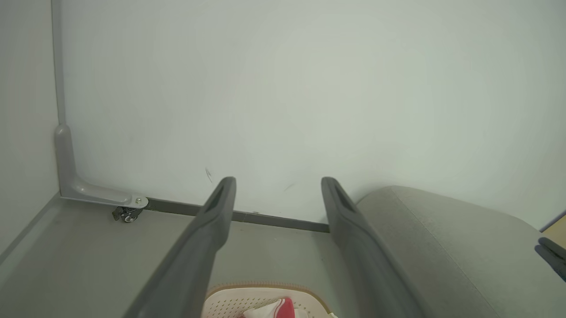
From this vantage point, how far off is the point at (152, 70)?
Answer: Roughly 465 millimetres.
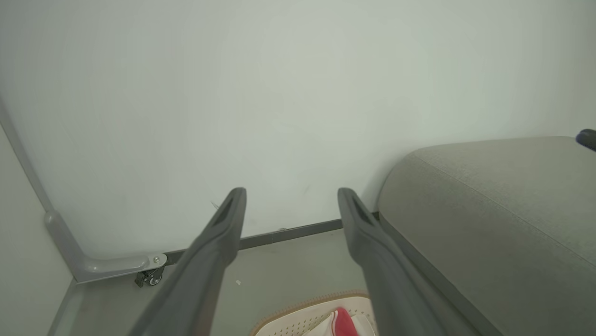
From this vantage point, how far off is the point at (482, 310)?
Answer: Roughly 501 millimetres.
